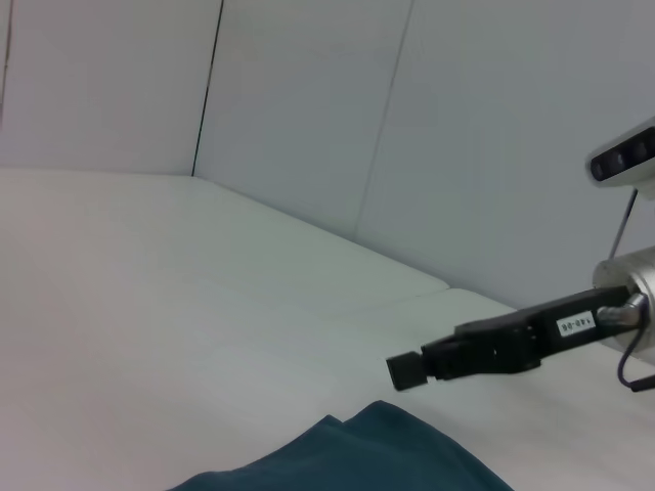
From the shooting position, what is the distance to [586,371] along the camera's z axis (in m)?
0.702

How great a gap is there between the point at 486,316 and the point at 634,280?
40.3 cm

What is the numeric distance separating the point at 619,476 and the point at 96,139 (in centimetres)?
89.4

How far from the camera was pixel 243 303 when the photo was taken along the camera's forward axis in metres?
0.650

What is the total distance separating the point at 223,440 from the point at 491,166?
24.45 inches

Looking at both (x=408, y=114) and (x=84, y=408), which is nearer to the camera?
(x=84, y=408)

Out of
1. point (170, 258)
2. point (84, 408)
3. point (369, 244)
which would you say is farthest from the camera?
point (369, 244)

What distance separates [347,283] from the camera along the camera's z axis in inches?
31.65

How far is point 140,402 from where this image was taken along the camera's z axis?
1.402 ft

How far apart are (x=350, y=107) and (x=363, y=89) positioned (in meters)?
0.037

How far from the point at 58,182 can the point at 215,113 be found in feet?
1.165

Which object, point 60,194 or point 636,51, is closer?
point 636,51

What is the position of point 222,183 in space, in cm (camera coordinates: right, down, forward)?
(-18.9, -12.8, 120.0)

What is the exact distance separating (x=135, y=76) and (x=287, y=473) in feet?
2.790

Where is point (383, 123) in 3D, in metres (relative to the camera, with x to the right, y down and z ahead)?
(0.099, -0.201, 0.987)

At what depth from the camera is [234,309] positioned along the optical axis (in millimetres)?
629

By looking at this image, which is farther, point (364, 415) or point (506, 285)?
point (506, 285)

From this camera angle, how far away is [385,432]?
0.453m

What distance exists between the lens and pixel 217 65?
1176 millimetres

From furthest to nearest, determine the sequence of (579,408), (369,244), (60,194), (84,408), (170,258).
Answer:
(369,244), (60,194), (170,258), (579,408), (84,408)

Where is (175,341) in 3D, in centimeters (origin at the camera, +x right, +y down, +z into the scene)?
(-12.3, 7.7, 52.8)

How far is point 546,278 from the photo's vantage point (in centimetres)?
85.9

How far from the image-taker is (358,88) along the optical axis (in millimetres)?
1006
